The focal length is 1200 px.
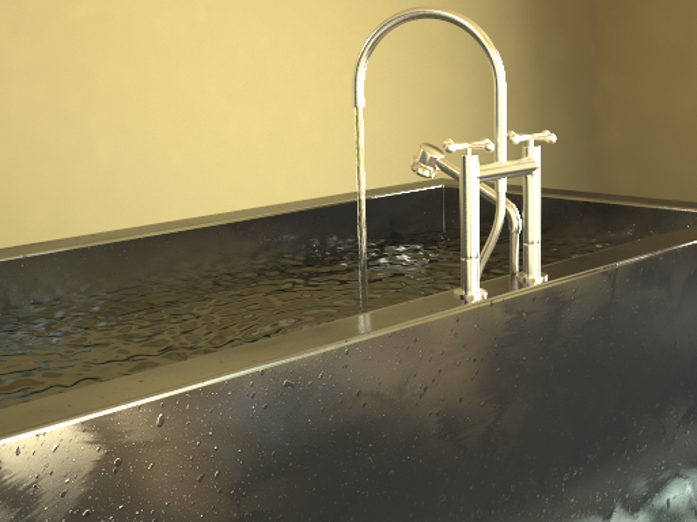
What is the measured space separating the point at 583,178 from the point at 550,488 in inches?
236

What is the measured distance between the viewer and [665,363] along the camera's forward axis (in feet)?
7.55

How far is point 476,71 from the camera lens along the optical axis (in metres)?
6.98

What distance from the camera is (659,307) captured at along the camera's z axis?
2264 mm

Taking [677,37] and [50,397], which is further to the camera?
[677,37]

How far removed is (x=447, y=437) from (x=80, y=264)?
0.99 meters

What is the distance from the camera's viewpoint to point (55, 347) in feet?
7.03

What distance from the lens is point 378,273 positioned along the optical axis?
269 centimetres

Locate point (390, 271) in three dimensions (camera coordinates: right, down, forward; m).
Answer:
(0.10, 0.02, 2.71)

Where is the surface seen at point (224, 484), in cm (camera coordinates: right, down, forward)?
(-16, 28, 156)

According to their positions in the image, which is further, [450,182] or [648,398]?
[450,182]

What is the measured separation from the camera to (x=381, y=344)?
173cm

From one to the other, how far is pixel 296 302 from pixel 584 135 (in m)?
5.70

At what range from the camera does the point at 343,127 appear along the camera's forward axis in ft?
20.6

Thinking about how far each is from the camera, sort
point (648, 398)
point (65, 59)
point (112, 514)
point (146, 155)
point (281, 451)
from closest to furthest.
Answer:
point (112, 514) → point (281, 451) → point (648, 398) → point (65, 59) → point (146, 155)

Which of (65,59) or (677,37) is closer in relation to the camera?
(65,59)

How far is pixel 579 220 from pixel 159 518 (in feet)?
5.66

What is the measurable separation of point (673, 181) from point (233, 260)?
531cm

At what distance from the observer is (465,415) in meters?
1.89

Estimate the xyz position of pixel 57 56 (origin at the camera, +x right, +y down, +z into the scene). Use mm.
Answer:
(-1212, -856, 5089)

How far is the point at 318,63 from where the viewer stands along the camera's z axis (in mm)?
6111

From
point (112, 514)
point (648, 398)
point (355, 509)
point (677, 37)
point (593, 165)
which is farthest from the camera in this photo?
point (593, 165)

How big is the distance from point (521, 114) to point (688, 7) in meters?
1.22
